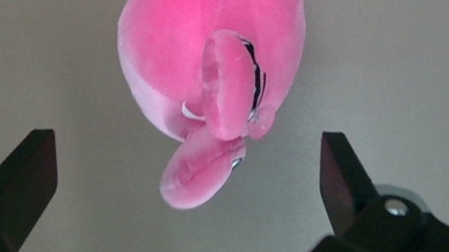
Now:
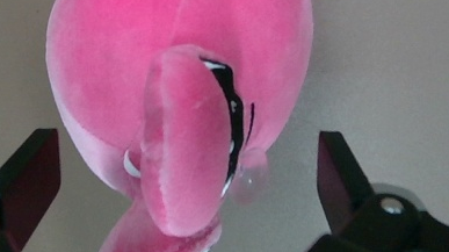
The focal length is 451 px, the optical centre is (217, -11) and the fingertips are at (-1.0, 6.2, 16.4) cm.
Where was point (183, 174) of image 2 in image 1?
[231, 96]
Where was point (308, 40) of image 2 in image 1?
[301, 33]
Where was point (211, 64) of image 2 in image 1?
[242, 41]
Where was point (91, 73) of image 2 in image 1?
[160, 52]
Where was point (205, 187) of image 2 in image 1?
[242, 105]
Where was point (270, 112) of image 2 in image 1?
[276, 81]
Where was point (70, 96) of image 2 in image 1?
[143, 69]
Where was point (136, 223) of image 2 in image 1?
[193, 142]
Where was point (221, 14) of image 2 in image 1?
[244, 14]
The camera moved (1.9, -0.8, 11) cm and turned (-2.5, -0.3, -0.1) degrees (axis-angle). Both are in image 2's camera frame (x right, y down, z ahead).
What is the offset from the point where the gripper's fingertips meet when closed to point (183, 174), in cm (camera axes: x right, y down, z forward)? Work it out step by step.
In image 1: (231, 96)
Lens distortion: small
With the camera's turn undone = (231, 96) rotated by (2.5, 0.3, 0.1) degrees = (233, 75)
Disparity in y = 75 - 174 = -99 px
Pixels from centre = 75 - (-11) = 86 px
Depth = (focal length · move down - pixels from centre · move ahead) / disparity = (451 · (-0.8) - 86 · 11) / (-99) = (-360.8 - 946) / (-99) = -1306.8 / (-99) = 13.2 cm
Right of the camera = (x - centre x) · depth / focal length = (183 - 217) · 13.2 / 451 = -1.0 cm
Down from the camera = (y - centre y) · depth / focal length = (174 - (-11)) · 13.2 / 451 = 5.4 cm
Offset = (right, down, depth) - fingertips = (-1.0, 5.4, 13.2) - (-1.0, 6.2, 16.4) = (0.0, -0.8, -3.2) cm
Between the fingers? maybe
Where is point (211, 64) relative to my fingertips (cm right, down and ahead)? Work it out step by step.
In image 1: (242, 41)
Lens distortion: small
With the camera's turn undone = (242, 41) rotated by (2.5, 0.3, 0.1) degrees = (244, 21)
Disparity in y = 21 - 64 = -43 px
Pixels from centre = 21 - (-11) = 32 px
Depth = (focal length · move down - pixels from centre · move ahead) / disparity = (451 · (-0.8) - 32 · 11) / (-43) = (-360.8 - 352) / (-43) = -712.8 / (-43) = 16.6 cm
Right of the camera = (x - centre x) · depth / focal length = (211 - 217) · 16.6 / 451 = -0.2 cm
Down from the camera = (y - centre y) · depth / focal length = (64 - (-11)) · 16.6 / 451 = 2.8 cm
Offset = (right, down, depth) - fingertips = (-0.2, 2.8, 16.6) - (-1.0, 6.2, 16.4) = (0.8, -3.4, 0.2) cm
Between the fingers? no
